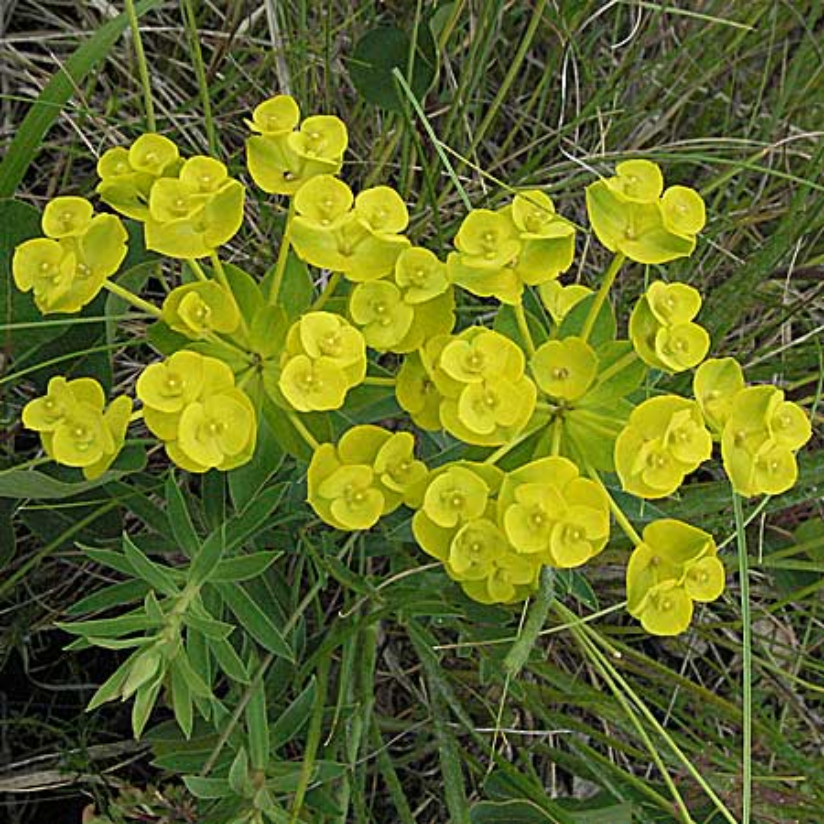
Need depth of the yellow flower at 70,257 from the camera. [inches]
around 16.2 in

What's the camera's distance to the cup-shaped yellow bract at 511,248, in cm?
around 41.5 cm

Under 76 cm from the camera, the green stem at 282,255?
yes

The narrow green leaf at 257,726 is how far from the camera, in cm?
around 46.2 cm

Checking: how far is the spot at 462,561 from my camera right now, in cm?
around 40.6 cm

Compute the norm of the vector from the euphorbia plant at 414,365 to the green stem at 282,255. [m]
around 0.036 m

